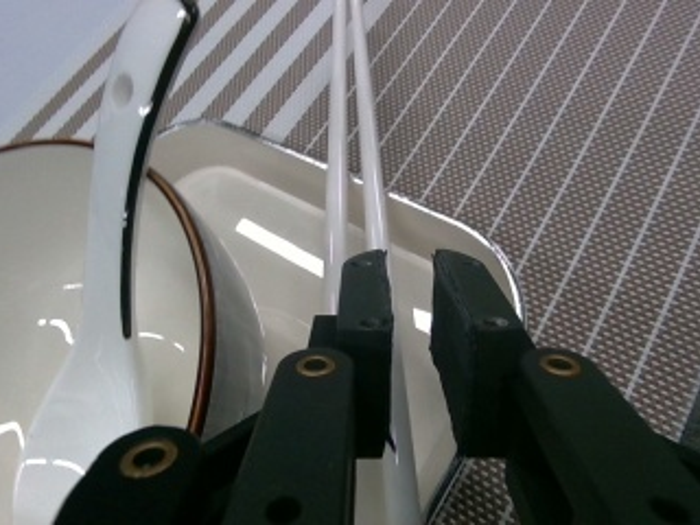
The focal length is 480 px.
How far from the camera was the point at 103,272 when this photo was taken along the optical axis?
0.336ft

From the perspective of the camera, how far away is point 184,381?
13.5 cm

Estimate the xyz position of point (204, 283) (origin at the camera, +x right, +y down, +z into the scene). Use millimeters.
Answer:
(-24, 4, 81)

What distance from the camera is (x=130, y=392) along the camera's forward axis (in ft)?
0.36

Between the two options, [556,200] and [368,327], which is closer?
[368,327]

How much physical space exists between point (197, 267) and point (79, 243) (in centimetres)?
5.9

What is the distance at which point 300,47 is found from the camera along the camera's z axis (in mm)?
207

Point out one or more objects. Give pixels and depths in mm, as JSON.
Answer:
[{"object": "tray", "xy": [451, 230], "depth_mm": 116}]

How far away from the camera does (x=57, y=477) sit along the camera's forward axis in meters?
0.12

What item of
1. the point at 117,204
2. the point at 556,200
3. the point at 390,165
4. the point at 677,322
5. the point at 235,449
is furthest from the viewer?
the point at 390,165

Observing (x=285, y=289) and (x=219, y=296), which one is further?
(x=285, y=289)

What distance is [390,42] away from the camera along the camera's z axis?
0.634ft

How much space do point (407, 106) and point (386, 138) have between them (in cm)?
1.6

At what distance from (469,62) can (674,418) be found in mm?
136

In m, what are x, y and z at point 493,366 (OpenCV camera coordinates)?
(0.023, 0.016, 0.074)

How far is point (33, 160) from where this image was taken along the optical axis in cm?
11.1

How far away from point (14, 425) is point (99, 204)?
79 mm

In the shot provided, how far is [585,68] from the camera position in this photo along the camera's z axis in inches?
6.37
